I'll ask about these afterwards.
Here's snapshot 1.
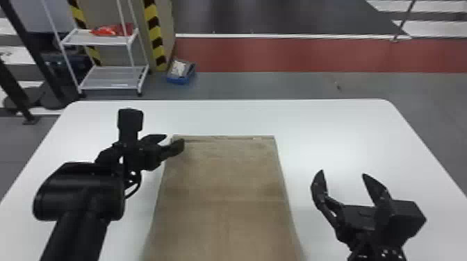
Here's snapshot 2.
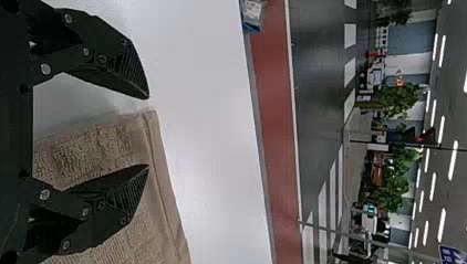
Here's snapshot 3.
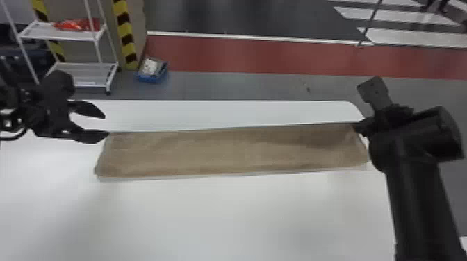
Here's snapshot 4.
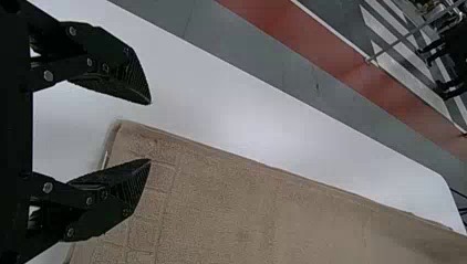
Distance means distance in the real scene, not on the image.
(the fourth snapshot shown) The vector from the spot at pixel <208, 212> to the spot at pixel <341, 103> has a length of 2.3 metres.
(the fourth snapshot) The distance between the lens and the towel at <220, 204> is 0.3 metres.
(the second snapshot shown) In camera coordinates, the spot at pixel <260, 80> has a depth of 2.2 metres.
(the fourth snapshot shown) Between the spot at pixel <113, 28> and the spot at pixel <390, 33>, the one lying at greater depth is the spot at pixel <390, 33>.
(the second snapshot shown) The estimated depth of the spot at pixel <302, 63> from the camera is 3.1 metres.
